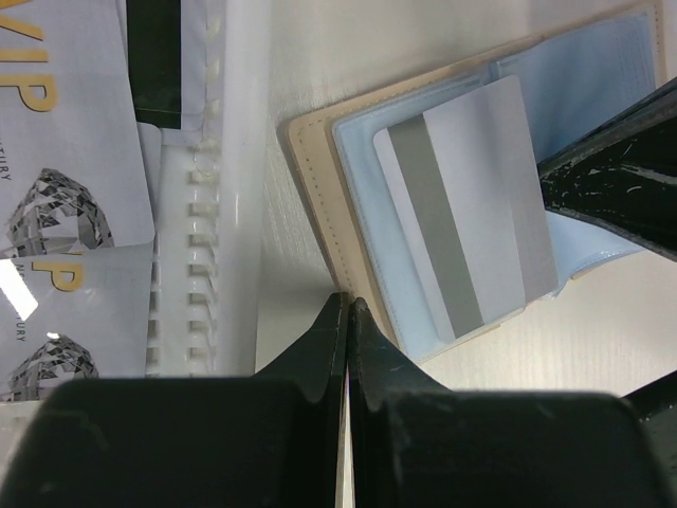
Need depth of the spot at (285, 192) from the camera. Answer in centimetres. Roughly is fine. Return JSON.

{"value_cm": 14}

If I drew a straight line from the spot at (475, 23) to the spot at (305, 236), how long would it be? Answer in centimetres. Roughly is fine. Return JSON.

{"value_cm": 10}

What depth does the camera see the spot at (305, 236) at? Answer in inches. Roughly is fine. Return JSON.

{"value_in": 6}

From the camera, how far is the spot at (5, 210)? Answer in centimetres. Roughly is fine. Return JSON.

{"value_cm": 11}

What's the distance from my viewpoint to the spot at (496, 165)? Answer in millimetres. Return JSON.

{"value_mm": 148}

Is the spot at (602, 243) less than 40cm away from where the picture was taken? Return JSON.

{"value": true}

